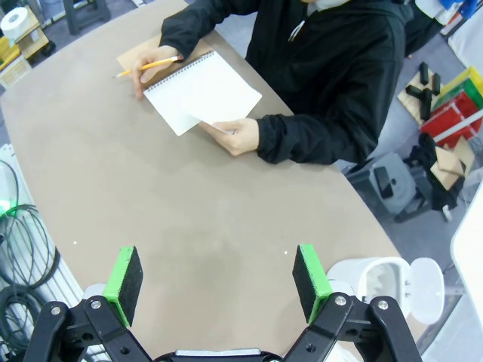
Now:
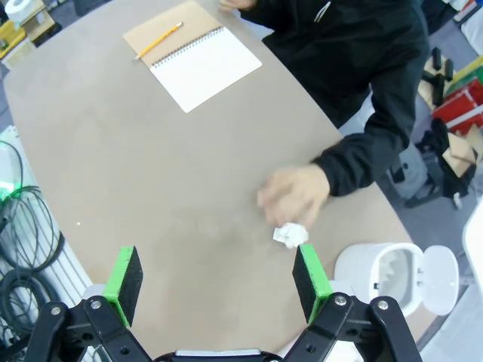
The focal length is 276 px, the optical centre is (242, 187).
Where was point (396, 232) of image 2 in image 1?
[383, 247]
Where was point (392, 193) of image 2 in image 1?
[380, 209]
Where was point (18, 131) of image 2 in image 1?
[14, 149]
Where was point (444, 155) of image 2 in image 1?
[432, 169]
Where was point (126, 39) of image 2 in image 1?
[119, 61]
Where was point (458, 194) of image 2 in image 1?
[447, 206]
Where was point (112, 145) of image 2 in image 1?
[106, 166]
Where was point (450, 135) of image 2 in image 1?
[437, 149]
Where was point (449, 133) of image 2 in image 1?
[436, 147]
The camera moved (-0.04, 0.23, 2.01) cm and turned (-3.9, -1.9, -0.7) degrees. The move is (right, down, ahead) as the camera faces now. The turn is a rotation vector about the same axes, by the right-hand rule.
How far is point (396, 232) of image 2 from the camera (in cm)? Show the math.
In image 1: (383, 247)
Lens distortion: too large to triangulate
Estimated depth ≈ 55.5 cm
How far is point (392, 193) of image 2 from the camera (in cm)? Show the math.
In image 1: (380, 209)
Lens distortion: too large to triangulate
Estimated depth ≈ 115.4 cm
